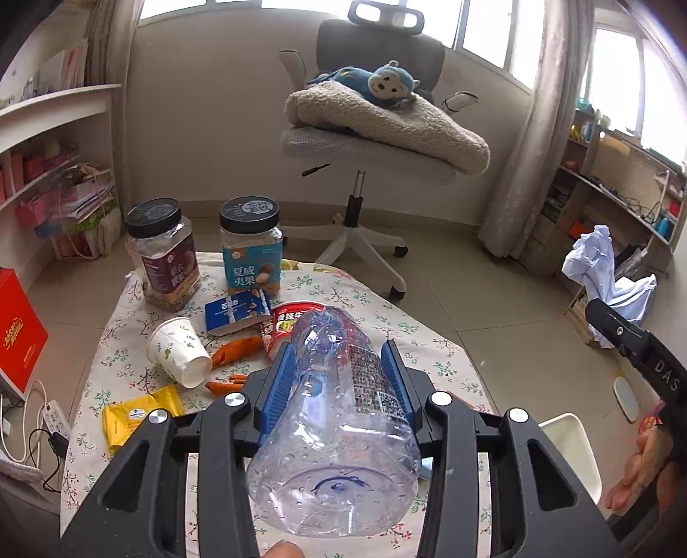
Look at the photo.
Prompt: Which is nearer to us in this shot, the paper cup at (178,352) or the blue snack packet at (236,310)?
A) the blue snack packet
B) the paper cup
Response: B) the paper cup

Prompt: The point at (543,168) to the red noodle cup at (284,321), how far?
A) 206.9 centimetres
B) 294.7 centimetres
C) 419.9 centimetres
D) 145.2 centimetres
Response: D) 145.2 centimetres

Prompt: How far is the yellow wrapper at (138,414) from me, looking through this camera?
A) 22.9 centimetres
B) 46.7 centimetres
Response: A) 22.9 centimetres

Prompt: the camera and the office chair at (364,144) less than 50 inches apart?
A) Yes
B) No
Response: A) Yes

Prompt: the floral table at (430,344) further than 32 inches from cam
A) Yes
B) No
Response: B) No

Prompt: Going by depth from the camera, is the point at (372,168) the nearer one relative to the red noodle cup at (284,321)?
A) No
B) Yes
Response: A) No

